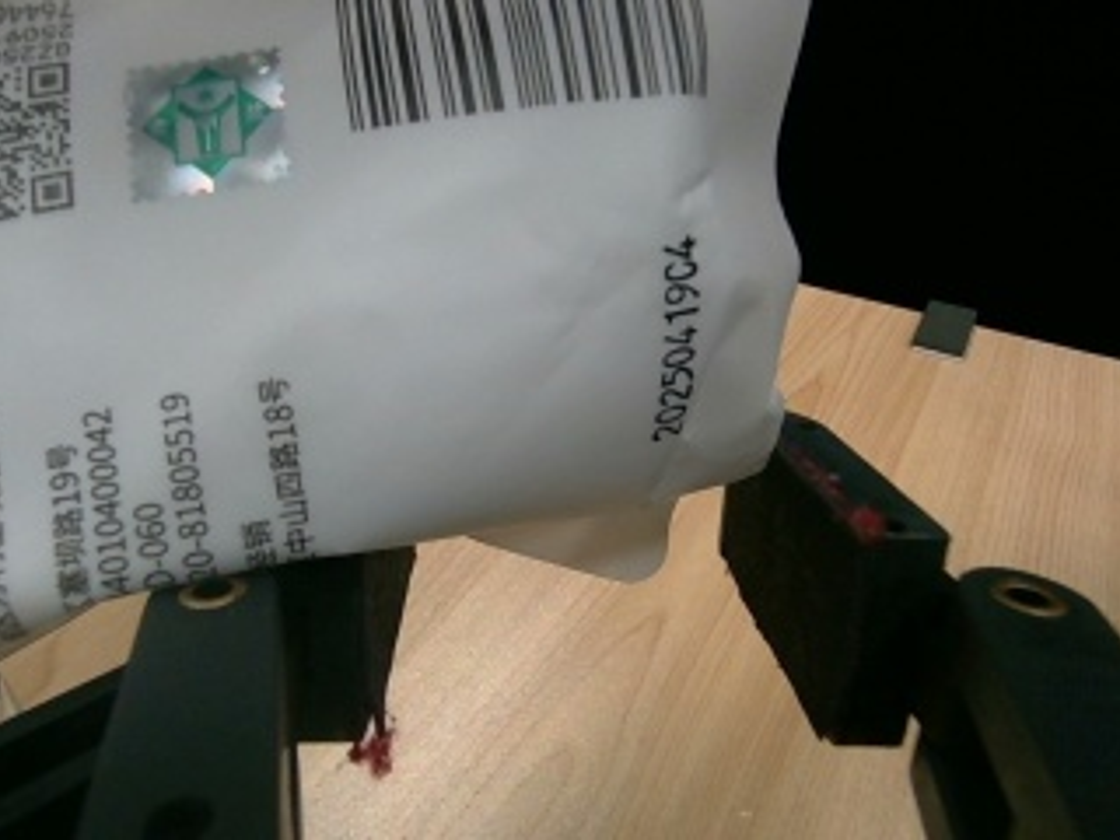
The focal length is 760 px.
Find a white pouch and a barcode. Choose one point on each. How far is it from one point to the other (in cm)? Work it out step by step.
White pouch: pixel (257, 281), depth ~ 5.6 cm
Barcode: pixel (442, 57), depth ~ 5.8 cm
Offset in the image plane ~ 2.2 cm
Depth offset = 5.8 - 5.6 = 0.2 cm
Total distance = sqrt(offset in the image plane**2 + depth offset**2) = sqrt(2.2**2 + 0.2**2) = 2.2 cm
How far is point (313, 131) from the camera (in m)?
0.057
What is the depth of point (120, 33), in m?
0.058
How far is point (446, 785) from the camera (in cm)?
17.1
